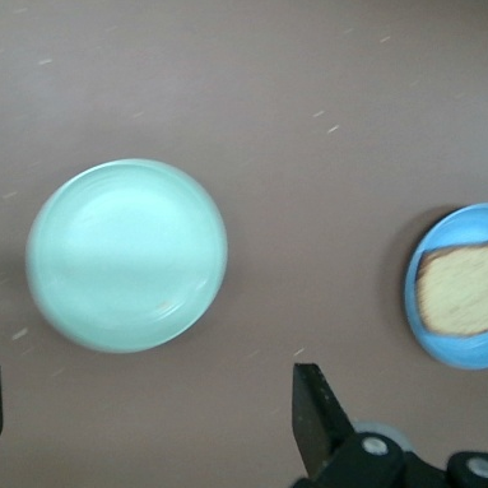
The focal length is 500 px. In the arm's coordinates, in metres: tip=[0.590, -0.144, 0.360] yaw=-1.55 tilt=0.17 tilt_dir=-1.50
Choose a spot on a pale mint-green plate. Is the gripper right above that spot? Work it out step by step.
Pale mint-green plate: pixel (126, 255)
Where the gripper would land: (111, 221)
Error right in the picture: about 0.014 m
Error up in the picture: about -0.037 m
Picture right, in the arm's axes = (cos(yaw), sin(yaw)) = (cos(-1.55), sin(-1.55)) = (0.021, -1.000)
Picture up, in the arm's axes = (-sin(yaw), cos(yaw)) = (1.000, 0.021)
Move = error right * picture right + error up * picture up = 0.014 * (0.021, -1.000) + (-0.037) * (1.000, 0.021) = (-0.037, -0.015) m
New position = tip + move = (0.590, -0.144) + (-0.037, -0.015) = (0.553, -0.159) m
Length of the move = sqrt((-0.037)^2 + (-0.015)^2) = 0.040 m
Lined up (within 0.02 m)? 0.040 >= 0.02, so no
